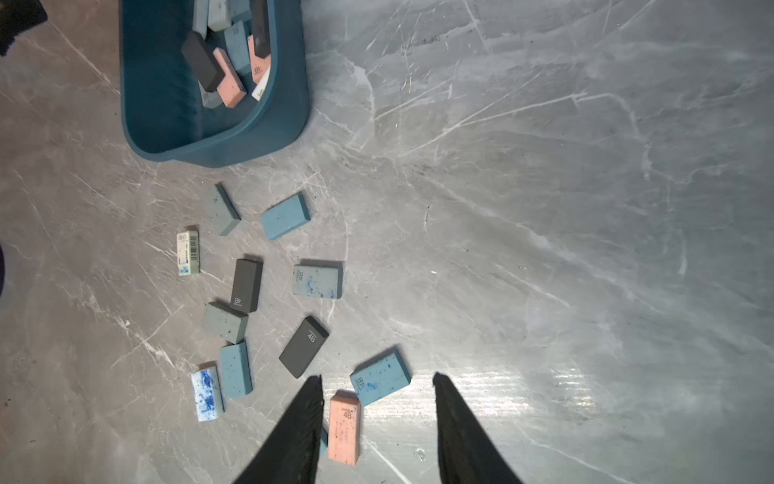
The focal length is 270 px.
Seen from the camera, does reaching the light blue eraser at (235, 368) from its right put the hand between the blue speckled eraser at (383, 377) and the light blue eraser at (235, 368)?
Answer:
yes
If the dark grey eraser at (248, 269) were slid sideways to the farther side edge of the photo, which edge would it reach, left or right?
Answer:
right
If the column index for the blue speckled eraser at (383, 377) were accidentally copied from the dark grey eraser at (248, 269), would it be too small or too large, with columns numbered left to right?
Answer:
too small
